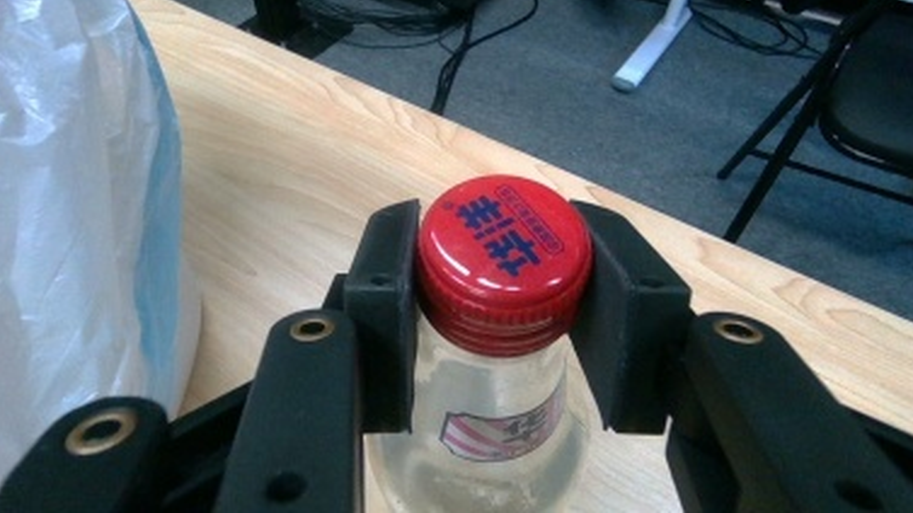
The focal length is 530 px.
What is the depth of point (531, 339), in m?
0.084
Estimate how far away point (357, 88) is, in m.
0.457
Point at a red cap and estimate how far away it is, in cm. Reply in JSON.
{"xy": [502, 262], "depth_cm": 8.3}
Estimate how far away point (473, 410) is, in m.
0.093
